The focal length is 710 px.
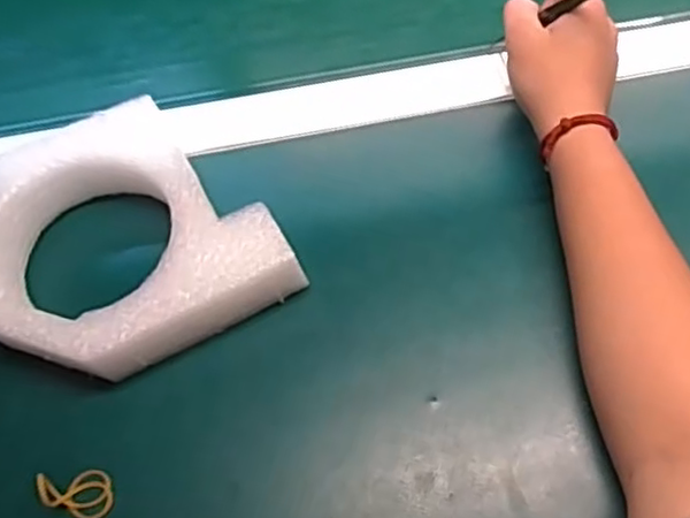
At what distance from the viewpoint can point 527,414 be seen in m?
0.386

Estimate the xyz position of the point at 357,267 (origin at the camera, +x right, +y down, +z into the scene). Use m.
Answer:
(0.010, 0.007, 0.449)

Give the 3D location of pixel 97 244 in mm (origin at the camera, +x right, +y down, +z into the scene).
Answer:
(-149, -4, 495)

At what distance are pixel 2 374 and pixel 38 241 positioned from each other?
8.3 centimetres

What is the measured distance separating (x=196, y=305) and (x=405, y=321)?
0.381 feet

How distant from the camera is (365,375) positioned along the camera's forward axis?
418 millimetres

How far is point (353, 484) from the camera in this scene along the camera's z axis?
15.18 inches

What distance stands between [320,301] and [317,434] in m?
0.083

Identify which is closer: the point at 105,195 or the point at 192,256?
the point at 192,256

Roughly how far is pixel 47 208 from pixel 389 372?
0.225m

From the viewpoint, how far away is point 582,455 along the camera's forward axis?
37.0 centimetres

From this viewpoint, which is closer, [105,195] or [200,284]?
[200,284]

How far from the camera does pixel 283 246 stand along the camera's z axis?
16.72 inches

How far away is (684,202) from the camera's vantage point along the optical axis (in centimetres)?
44.3

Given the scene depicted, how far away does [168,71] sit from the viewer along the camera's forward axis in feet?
1.813

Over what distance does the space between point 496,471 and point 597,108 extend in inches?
8.96

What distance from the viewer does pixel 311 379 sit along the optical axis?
42.2 centimetres

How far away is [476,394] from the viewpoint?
39.7 cm

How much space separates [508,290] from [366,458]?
132 mm

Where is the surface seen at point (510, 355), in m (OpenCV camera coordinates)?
(0.097, 0.056, 0.406)
